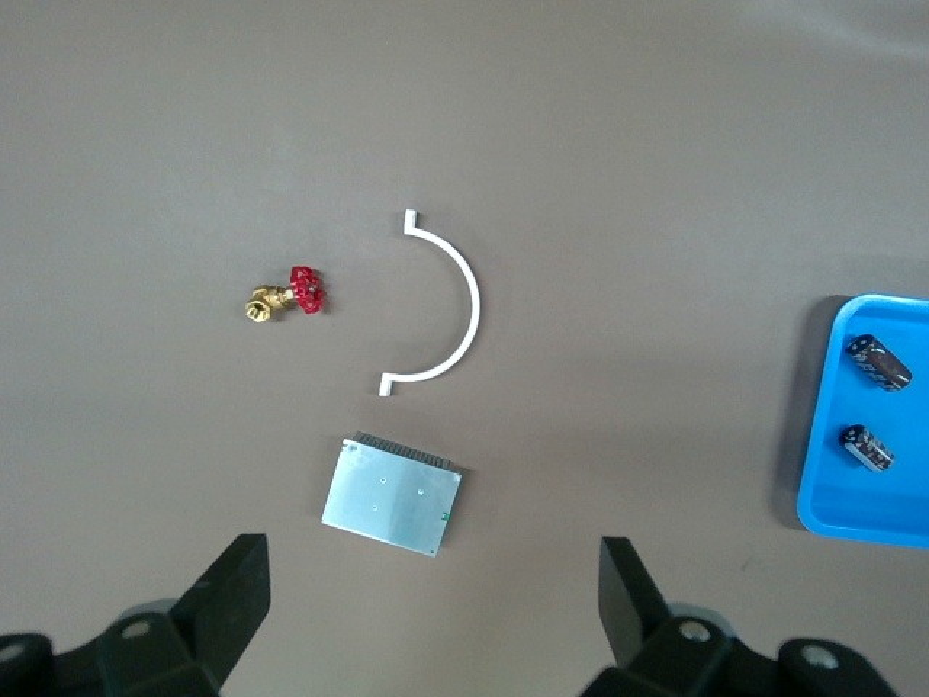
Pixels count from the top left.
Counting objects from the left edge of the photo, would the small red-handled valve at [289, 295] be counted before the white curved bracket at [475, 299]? yes
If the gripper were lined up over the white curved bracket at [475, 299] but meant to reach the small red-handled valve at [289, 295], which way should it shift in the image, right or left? left
